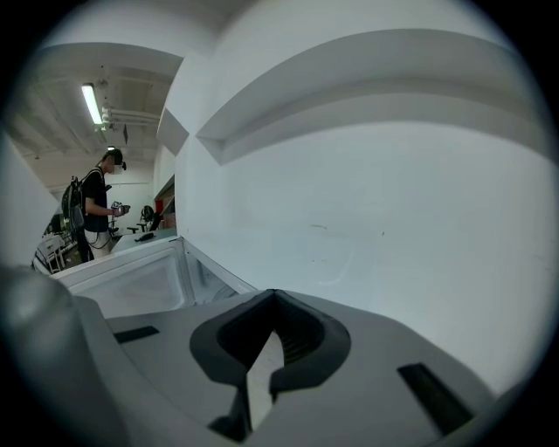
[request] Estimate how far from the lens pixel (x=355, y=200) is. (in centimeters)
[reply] Approximately 31.2 cm
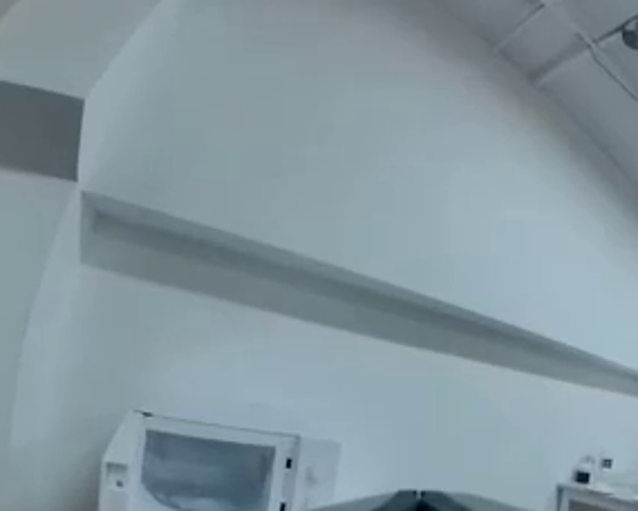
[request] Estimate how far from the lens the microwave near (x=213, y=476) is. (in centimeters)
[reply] Approximately 76.6 cm
